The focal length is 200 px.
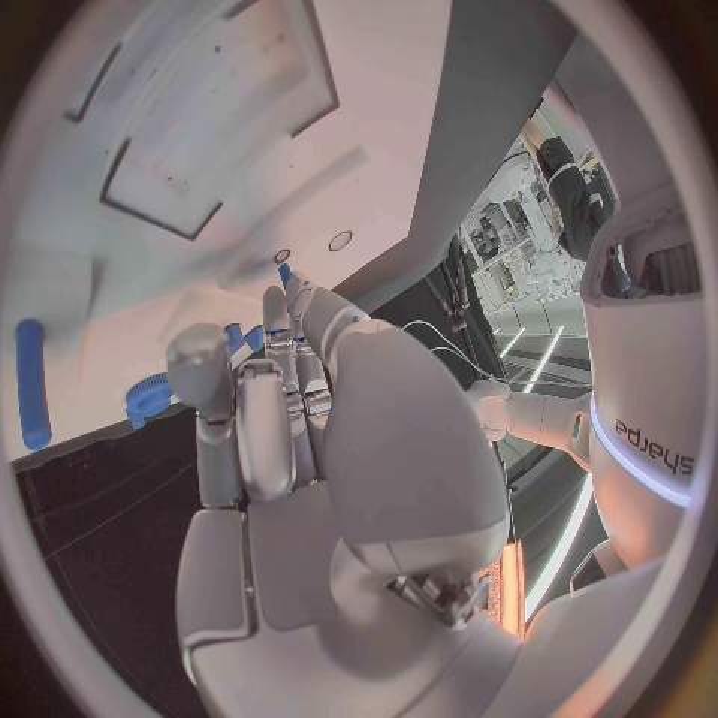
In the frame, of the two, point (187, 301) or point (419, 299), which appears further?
point (419, 299)

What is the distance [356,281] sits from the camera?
296 mm

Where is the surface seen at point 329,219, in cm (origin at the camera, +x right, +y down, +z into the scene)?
(-1.5, -7.7, 12.6)

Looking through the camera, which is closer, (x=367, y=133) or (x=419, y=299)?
(x=367, y=133)

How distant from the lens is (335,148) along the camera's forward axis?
0.259ft

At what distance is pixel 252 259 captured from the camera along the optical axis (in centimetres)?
11.4

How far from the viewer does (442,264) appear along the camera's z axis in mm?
697

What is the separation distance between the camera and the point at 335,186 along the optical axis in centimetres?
10.2

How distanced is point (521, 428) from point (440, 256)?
0.412 meters

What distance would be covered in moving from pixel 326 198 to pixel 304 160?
0.109 ft

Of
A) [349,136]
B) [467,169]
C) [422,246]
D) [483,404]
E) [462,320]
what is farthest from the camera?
[462,320]

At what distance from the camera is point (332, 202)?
114mm

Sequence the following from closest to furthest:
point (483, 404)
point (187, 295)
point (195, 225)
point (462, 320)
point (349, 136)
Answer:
point (195, 225) → point (349, 136) → point (187, 295) → point (483, 404) → point (462, 320)

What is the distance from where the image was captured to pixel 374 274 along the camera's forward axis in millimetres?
313

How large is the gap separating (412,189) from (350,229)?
2.43 inches

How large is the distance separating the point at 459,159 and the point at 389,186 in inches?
3.23

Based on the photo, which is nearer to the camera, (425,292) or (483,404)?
(483,404)

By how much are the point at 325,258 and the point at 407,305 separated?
1.956ft

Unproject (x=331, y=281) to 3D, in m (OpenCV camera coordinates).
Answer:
(-0.024, -0.072, 0.231)

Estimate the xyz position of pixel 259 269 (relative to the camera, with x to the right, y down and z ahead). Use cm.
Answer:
(-6.4, -4.9, 12.7)

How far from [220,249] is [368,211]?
0.111m

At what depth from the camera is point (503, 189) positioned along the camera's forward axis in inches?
60.89

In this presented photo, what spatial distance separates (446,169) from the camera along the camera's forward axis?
0.142 metres
